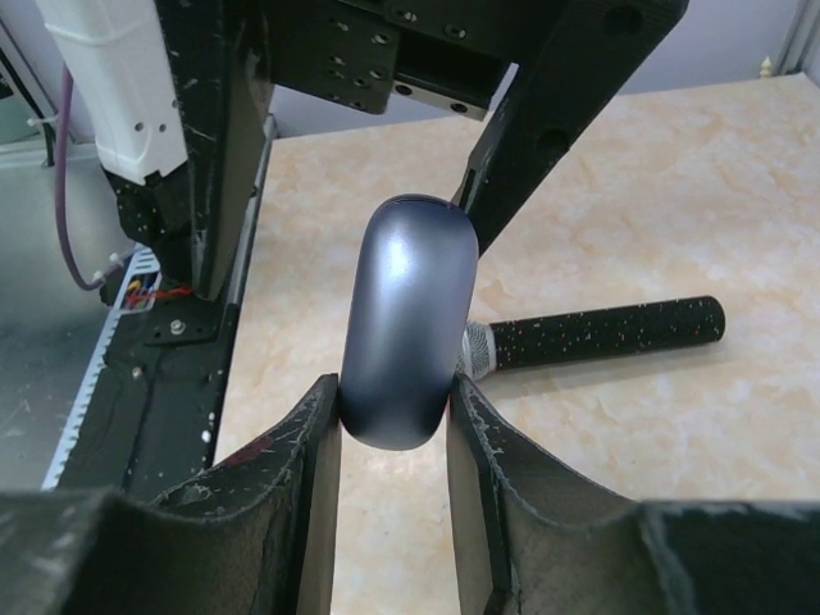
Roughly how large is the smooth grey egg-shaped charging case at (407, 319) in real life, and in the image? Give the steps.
True span ~ 5.7 cm
Opposite edges: (386, 449), (428, 196)
Span in pixels = sqrt((428 - 386)**2 + (449 - 196)**2) = 256 px
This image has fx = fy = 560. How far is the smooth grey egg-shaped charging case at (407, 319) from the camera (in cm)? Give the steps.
Depth = focal length * true span / span in pixels = 560 * 5.7 / 256 = 12.5 cm
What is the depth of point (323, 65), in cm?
17.0
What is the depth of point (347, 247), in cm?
58.2
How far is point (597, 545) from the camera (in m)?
0.038
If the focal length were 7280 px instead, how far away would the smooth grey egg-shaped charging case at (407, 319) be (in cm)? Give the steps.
Depth = focal length * true span / span in pixels = 7280 * 5.7 / 256 = 162.1 cm
